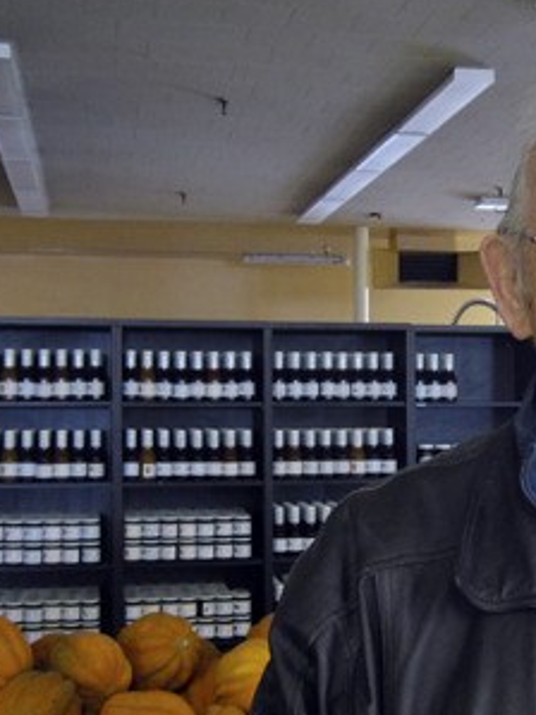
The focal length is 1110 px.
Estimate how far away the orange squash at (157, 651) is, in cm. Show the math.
Opposite edges: (121, 648), (207, 648)
Actual size ≈ 19.5 cm
Size in the image = 207 - 121 = 86 px
Distance from the camera = focal length × actual size / size in the image = 1110 × 19.5 / 86 = 251.7 cm
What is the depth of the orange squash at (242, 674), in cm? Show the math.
Opposite edges: (253, 638), (227, 704)
Actual size ≈ 15.6 cm
Size in the image = √((253 - 227)² + (704 - 638)²) = 71 px
Distance from the camera = focal length × actual size / size in the image = 1110 × 15.6 / 71 = 243.9 cm
